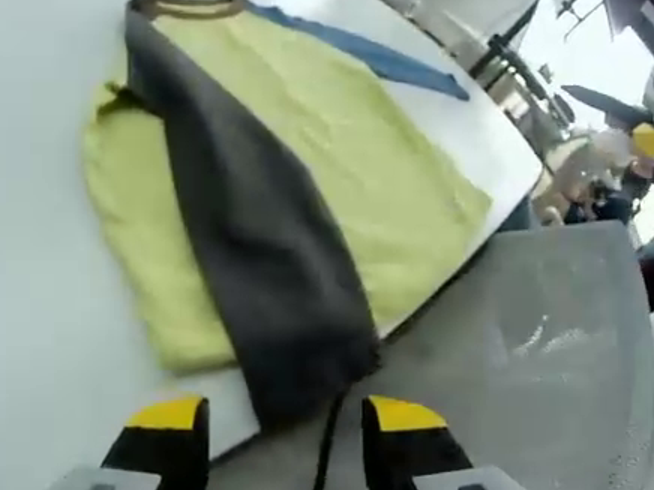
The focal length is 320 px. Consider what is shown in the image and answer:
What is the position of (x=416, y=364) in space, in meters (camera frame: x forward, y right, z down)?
(0.216, 0.068, 0.086)

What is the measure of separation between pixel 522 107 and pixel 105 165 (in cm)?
262.0

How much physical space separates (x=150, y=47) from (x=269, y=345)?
257mm

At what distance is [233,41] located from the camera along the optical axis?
281 mm

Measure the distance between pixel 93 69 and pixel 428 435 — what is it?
32.9 centimetres

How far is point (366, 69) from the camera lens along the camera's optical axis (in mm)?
346

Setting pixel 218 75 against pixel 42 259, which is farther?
pixel 218 75

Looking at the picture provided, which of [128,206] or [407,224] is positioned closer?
[128,206]

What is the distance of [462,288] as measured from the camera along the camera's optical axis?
11.11 inches

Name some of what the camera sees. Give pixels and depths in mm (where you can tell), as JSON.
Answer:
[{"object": "blue sleeve", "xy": [368, 54], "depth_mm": 412}, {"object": "yellow shirt", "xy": [287, 135], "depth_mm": 241}, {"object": "grey mesh chair", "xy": [540, 349]}]

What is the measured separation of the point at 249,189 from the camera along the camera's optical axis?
7.26 inches

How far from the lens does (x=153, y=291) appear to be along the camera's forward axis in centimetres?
13.7

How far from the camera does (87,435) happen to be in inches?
3.71

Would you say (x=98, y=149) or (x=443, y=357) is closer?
(x=98, y=149)

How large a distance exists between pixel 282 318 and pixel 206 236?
6.1cm

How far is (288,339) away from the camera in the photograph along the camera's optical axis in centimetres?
15.6

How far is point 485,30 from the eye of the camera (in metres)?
3.375

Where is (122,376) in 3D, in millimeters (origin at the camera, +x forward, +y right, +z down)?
(116, -94, 61)
